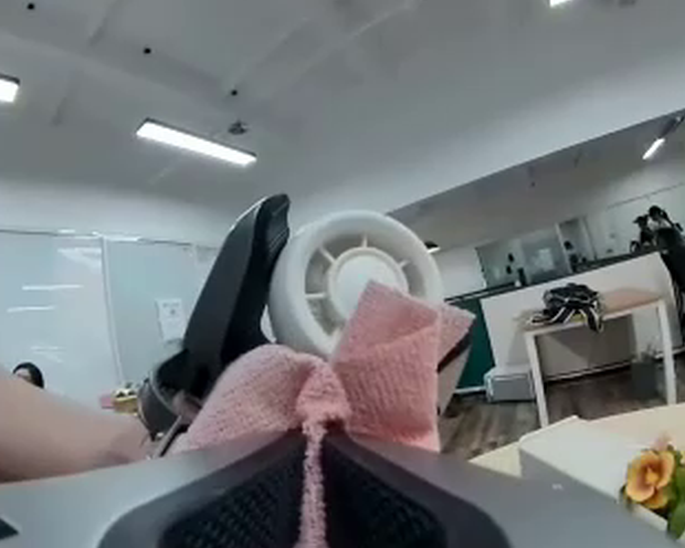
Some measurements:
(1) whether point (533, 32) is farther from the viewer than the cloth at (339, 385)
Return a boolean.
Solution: true
